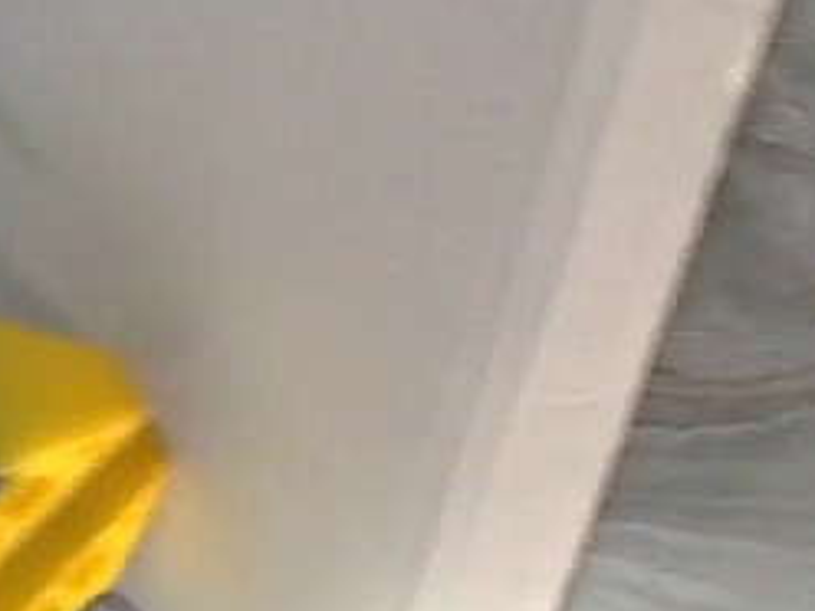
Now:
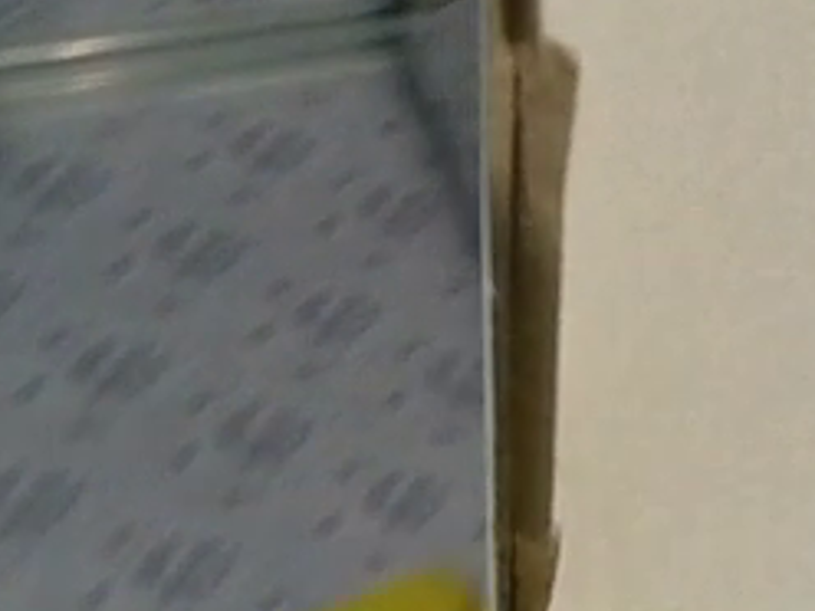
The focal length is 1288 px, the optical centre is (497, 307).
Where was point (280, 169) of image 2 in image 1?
out of view
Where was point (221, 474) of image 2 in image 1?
out of view
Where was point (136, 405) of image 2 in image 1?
out of view
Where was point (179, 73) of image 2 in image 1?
out of view
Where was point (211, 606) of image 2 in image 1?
out of view
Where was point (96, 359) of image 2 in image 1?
out of view
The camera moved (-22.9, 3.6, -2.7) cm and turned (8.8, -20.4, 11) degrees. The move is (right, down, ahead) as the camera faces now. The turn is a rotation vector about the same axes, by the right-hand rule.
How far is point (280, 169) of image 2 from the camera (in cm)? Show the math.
In image 1: out of view, so can't triangulate
Depth by eye ≈ 78.7 cm
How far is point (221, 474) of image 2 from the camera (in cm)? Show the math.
In image 1: out of view, so can't triangulate
Depth by eye ≈ 69.5 cm
